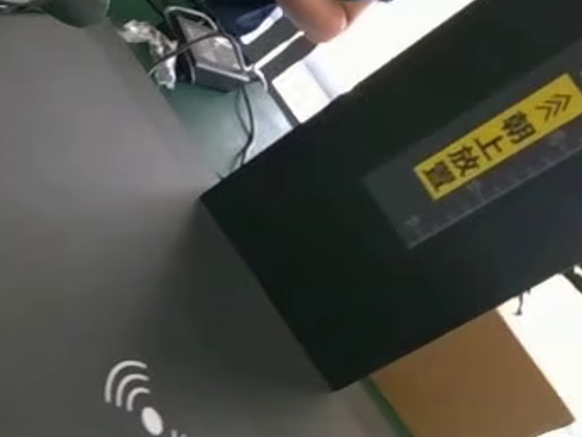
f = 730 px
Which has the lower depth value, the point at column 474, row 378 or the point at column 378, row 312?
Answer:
The point at column 378, row 312
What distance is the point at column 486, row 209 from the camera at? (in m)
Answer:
0.424 m
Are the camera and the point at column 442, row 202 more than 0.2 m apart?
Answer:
Yes
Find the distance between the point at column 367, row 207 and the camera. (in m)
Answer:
0.441 m
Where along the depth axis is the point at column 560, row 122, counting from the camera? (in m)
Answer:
0.407 m
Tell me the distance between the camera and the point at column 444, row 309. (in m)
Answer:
0.443 m
